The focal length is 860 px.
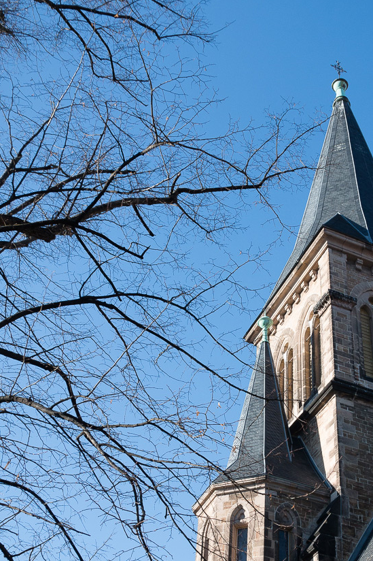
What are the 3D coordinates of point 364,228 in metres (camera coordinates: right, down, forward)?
(5.46, -1.60, 26.21)

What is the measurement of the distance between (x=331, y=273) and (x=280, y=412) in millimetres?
4128

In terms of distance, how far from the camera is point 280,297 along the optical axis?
2649 cm

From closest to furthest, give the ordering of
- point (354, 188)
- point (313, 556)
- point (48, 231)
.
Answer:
point (48, 231), point (313, 556), point (354, 188)

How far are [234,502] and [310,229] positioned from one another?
11.4m

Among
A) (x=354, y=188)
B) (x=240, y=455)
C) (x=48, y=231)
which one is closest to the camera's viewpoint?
(x=48, y=231)

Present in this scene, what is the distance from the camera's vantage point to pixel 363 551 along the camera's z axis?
604 inches

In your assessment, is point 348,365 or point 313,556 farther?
point 348,365

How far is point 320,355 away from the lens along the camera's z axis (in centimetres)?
2241

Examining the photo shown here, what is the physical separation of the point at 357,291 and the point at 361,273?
0.76 m

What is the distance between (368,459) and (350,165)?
46.8 feet

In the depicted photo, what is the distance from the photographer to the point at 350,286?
23608mm

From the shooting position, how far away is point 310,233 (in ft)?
86.4

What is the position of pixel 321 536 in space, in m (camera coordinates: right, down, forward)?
(2.72, 5.15, 16.90)

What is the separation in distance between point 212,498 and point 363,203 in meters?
12.9

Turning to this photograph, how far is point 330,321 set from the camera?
71.7ft

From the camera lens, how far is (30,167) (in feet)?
17.5

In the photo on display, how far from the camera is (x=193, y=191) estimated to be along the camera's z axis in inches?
210

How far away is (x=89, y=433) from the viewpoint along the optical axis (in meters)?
4.61

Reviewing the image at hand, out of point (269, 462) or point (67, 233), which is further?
point (269, 462)

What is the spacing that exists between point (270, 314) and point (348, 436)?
8.11 meters

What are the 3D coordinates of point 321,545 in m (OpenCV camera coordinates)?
(2.69, 5.26, 16.72)

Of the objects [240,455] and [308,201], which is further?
[308,201]
